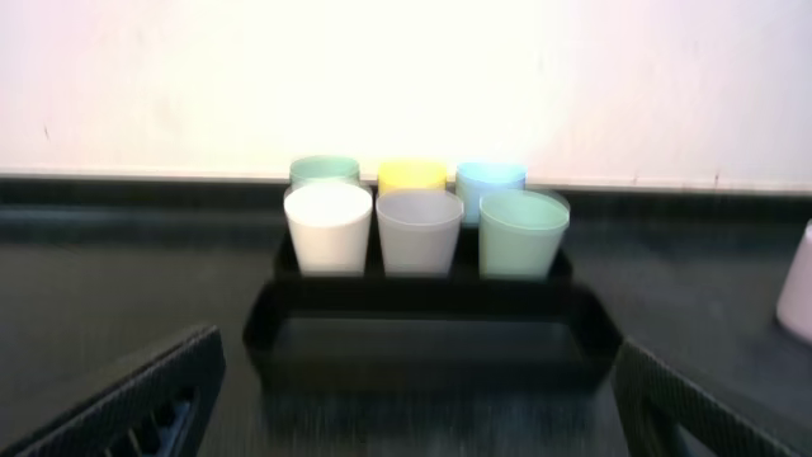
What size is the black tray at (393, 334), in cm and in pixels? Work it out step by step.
Actual size ≈ 25.6 cm
Edge pixels: (244, 334), (618, 334)
Size in the image = 618 - 244 = 374 px
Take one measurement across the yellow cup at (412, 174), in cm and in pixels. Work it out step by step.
Actual size ≈ 7.0 cm
Edge pixels: (378, 178), (445, 172)
Size in the image = sqrt((445 - 378)^2 + (178 - 172)^2) = 67 px
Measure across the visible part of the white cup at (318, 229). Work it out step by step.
Actual size ≈ 6.5 cm
Edge pixels: (289, 229), (368, 229)
Size in the image = 368 - 289 = 79 px
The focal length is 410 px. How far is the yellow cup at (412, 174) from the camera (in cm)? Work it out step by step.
Distance = focal length * actual size / size in the image = 410 * 7.0 / 67 = 42.8 cm
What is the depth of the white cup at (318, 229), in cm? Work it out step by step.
Distance = focal length * actual size / size in the image = 410 * 6.5 / 79 = 33.7 cm
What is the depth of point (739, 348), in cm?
32.6
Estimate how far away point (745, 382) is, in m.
0.30
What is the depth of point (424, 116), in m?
0.45
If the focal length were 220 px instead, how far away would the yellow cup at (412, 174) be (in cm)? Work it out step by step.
Distance = focal length * actual size / size in the image = 220 * 7.0 / 67 = 23.0 cm
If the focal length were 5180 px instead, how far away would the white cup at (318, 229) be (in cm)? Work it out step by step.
Distance = focal length * actual size / size in the image = 5180 * 6.5 / 79 = 426.2 cm
